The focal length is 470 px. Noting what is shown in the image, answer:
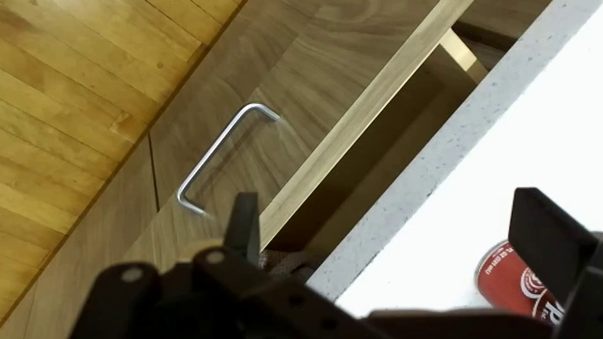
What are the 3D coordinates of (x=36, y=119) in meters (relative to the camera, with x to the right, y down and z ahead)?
(-0.606, -0.114, 1.068)

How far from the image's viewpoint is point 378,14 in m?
0.36

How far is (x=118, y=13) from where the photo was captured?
1.02 metres

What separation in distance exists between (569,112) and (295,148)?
0.19m

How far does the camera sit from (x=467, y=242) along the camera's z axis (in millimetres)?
341

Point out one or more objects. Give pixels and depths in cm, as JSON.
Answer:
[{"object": "drawer", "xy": [331, 78], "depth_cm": 35.6}]

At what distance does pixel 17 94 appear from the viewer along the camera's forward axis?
103.1 cm

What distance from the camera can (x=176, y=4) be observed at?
3.453ft

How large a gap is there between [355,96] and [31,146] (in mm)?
1019

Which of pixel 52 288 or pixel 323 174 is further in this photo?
pixel 52 288

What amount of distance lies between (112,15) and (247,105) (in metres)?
0.79

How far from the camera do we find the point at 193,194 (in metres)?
0.43

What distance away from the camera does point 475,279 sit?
1.169 ft

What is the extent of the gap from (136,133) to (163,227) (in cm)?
77.4

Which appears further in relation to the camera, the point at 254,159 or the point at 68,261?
the point at 68,261

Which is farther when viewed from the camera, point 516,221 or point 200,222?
point 200,222

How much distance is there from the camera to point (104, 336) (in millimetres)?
89

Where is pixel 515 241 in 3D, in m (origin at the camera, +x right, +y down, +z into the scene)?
(0.072, 0.024, 0.160)
